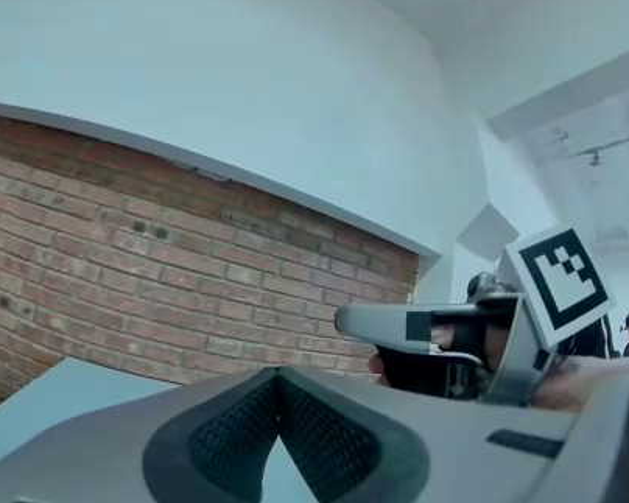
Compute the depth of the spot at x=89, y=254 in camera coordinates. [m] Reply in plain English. The distance between the lens and the spot at x=89, y=254 is 0.497 m.
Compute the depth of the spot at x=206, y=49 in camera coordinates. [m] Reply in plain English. The distance between the lens and the spot at x=206, y=49 is 0.593 m.
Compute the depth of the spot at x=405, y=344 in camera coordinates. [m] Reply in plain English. The distance between the lens and the spot at x=405, y=344 is 0.149 m.
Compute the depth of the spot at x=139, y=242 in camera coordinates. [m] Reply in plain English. The distance between the lens and the spot at x=139, y=242 is 0.576 m.
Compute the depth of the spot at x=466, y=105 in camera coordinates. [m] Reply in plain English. The distance between the lens and the spot at x=466, y=105 is 1.041 m.
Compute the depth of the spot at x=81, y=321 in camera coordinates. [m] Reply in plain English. The distance between the lens and the spot at x=81, y=321 is 0.465 m.
